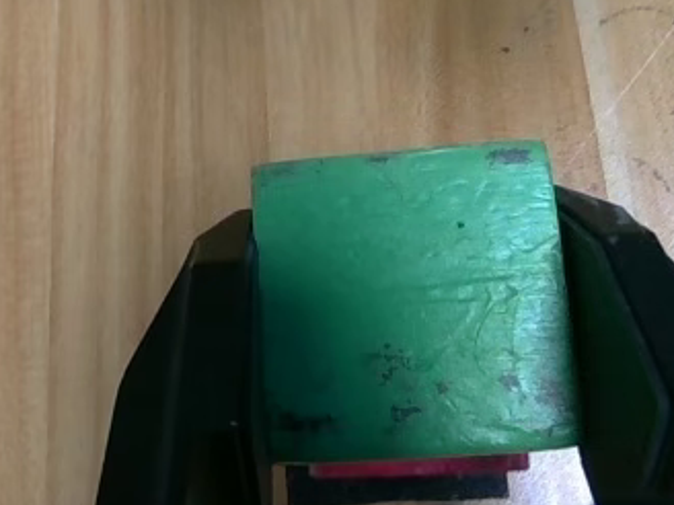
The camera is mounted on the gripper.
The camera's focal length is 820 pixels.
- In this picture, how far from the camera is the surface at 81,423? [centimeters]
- That's 19.5 cm.
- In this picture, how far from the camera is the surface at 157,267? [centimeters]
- That's 20.2 cm.
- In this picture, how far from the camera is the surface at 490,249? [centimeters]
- That's 10.8 cm.
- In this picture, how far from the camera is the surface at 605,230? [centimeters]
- That's 10.3 cm.
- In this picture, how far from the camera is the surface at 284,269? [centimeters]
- That's 10.9 cm.
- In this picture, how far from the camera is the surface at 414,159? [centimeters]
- That's 11.0 cm.
